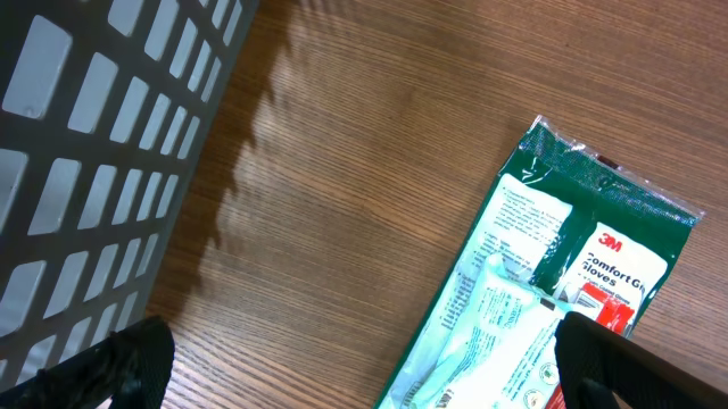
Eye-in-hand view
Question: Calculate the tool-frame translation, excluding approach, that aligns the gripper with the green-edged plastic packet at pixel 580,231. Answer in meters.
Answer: It's 0.149 m right and 0.055 m down in the gripper's frame.

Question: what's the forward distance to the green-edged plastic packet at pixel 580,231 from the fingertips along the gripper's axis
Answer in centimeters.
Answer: About 14.9 cm along the axis.

